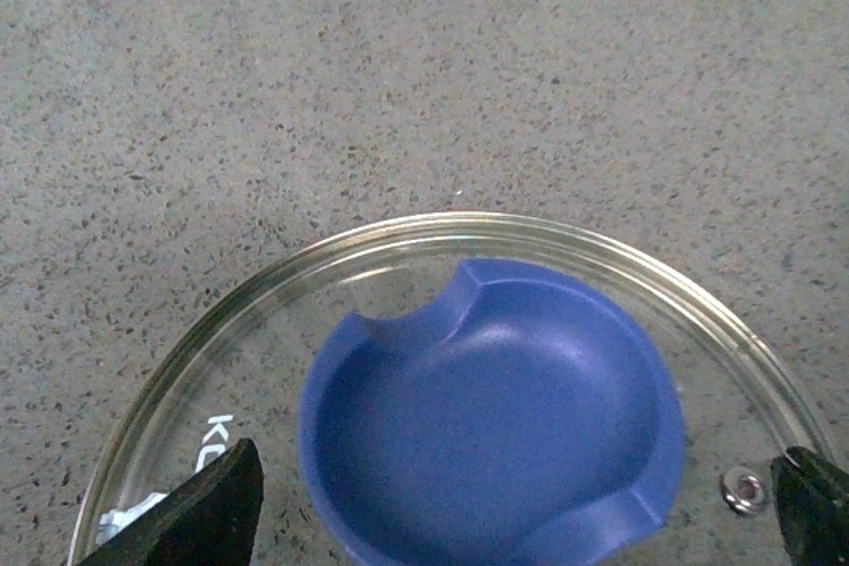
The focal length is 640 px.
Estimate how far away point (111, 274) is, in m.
0.178
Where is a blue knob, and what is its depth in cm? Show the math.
Location: (493, 451)
Edge pixels: (332, 533), (643, 331)
Span in the image = sqrt((643 - 332)^2 + (533 - 331)^2) = 371 px
Actual span: about 5.7 cm
Depth = focal length * actual span / span in the image = 640 * 5.7 / 371 = 9.8 cm
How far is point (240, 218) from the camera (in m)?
0.191
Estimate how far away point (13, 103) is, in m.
0.223
